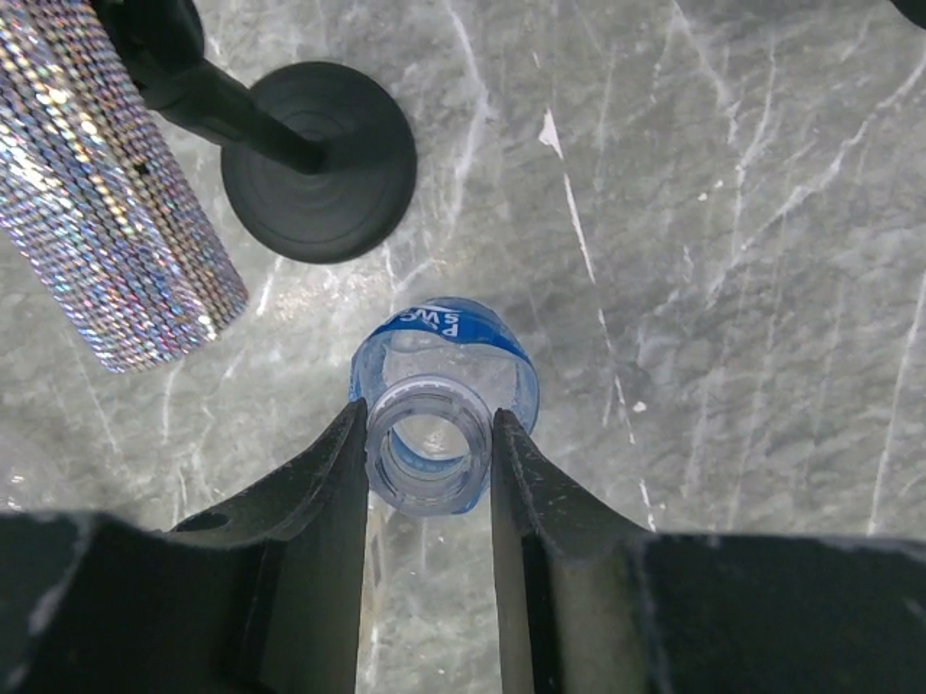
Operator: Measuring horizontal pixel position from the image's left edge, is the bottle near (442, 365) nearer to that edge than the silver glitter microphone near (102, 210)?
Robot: no
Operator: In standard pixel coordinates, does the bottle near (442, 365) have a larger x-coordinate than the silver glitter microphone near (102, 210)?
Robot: yes
